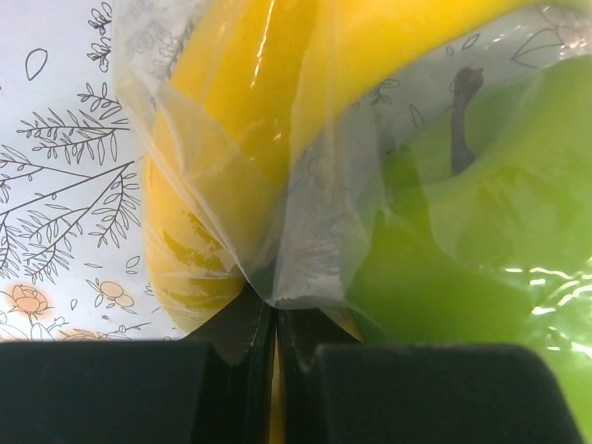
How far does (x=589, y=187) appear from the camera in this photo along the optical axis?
0.110 meters

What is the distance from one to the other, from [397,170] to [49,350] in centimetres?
10.5

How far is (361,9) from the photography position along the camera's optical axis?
9.4 cm

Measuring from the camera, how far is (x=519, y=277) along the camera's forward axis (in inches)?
4.85

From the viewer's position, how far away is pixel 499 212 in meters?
0.117

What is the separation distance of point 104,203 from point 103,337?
0.083 metres

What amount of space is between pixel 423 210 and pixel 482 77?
3.9 centimetres

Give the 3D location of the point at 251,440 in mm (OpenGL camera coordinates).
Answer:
(-8, -37, -66)

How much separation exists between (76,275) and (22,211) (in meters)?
0.034

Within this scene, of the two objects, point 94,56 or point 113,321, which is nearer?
point 94,56

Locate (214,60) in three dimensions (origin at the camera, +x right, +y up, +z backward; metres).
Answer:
(-0.021, 0.042, -0.102)

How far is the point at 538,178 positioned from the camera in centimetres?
11.2

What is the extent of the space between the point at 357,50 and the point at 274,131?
0.100 ft

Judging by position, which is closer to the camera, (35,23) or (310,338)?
(310,338)

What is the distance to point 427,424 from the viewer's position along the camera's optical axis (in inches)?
1.14

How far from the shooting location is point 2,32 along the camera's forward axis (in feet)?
0.342

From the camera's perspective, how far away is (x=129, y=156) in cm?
12.5

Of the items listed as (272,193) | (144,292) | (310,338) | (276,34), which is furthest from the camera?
(144,292)

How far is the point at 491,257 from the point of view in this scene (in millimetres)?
122

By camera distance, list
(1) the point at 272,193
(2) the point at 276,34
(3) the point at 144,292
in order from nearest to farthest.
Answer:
(2) the point at 276,34 < (1) the point at 272,193 < (3) the point at 144,292

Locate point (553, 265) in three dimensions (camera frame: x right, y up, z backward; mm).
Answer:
(78, -13, -120)

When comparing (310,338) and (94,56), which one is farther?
(94,56)

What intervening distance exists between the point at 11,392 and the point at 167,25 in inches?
3.81
